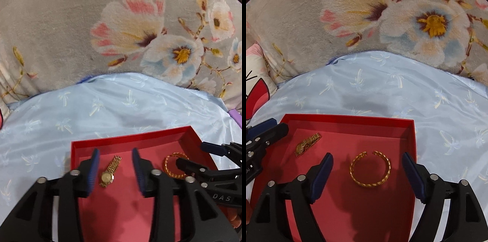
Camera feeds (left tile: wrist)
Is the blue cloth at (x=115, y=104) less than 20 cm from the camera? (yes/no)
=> no
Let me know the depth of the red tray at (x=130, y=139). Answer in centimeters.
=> 19.6 cm
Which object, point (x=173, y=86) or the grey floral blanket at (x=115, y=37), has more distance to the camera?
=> point (x=173, y=86)
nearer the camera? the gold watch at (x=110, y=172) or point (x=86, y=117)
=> the gold watch at (x=110, y=172)
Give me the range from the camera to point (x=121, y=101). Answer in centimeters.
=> 28.1 cm
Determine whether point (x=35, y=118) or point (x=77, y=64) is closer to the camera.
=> point (x=35, y=118)
